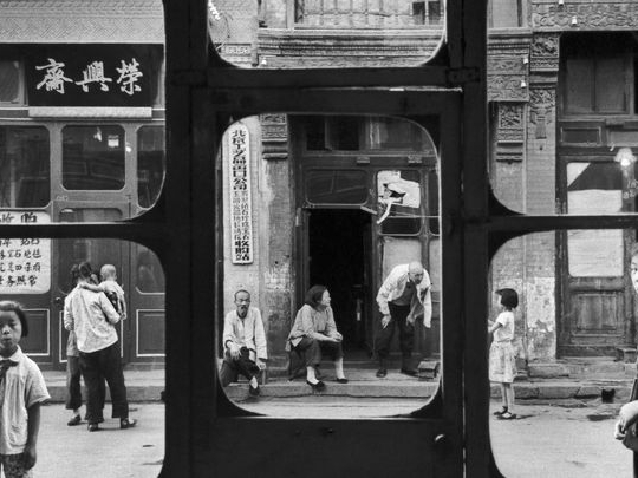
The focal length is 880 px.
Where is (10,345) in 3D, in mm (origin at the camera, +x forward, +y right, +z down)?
(4642, -1627, 560)

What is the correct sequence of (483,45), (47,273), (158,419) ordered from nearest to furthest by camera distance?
(483,45)
(158,419)
(47,273)

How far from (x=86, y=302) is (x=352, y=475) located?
6.88 m

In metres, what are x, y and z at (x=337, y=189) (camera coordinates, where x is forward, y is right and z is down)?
(11.78, 0.25, -0.67)

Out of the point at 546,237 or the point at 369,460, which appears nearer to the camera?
the point at 369,460

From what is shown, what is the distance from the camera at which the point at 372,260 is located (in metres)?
11.8

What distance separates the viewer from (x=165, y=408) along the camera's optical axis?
67.3 inches

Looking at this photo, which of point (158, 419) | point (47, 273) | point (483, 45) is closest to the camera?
point (483, 45)

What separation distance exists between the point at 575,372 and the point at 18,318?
7.87m

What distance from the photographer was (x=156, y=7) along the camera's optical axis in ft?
35.4

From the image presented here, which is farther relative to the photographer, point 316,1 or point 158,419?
point 316,1

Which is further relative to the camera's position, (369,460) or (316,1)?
(316,1)

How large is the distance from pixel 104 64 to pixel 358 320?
4.90m

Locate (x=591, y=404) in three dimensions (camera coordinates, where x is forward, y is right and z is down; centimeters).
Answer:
(1011, 315, 192)

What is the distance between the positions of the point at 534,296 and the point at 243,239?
3.76m

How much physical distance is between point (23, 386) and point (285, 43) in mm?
7542

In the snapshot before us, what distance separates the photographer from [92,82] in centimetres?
1090

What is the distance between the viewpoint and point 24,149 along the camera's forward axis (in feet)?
36.3

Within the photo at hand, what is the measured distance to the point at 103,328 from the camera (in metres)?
8.28

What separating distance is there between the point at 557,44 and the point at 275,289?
15.5 feet

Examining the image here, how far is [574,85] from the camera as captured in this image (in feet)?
36.3

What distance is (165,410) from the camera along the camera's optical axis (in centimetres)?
171

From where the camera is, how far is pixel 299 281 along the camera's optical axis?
466 inches
